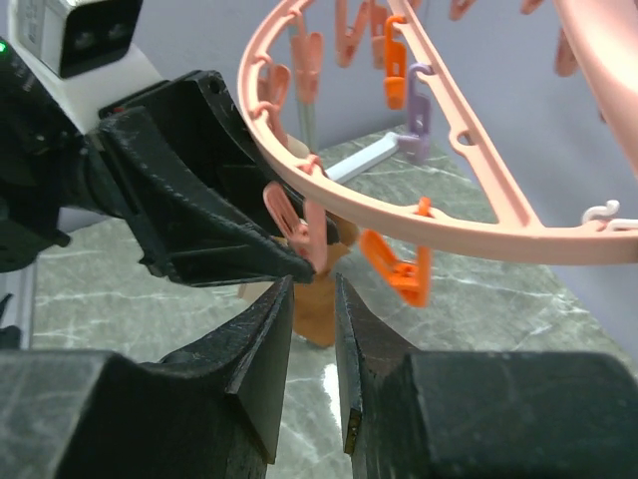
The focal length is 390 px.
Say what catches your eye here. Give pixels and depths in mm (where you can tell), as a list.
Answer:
- cloth (316, 311): 488 mm
- pink clip (299, 232): 213 mm
- orange clip (399, 269)

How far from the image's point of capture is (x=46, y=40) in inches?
6.69

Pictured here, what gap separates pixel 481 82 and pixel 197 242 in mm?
549

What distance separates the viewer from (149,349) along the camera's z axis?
51.7cm

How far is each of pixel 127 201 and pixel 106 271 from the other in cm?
46.7

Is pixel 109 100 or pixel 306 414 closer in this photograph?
pixel 109 100

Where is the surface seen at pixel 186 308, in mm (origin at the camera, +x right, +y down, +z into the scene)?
(-197, 100, 550)

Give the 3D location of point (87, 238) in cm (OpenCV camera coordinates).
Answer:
(-39.5, 0.1, 64.1)

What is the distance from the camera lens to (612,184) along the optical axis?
17.61 inches

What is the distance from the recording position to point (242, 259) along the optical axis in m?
0.211

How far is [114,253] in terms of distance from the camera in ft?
2.029

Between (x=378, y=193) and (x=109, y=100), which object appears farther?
(x=378, y=193)

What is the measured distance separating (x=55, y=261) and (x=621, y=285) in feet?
2.632

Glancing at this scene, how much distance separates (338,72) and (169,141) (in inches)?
20.84

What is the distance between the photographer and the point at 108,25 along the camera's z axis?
177mm

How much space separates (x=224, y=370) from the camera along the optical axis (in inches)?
2.57

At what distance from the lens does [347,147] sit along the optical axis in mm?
733

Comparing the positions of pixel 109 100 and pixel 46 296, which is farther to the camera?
pixel 46 296
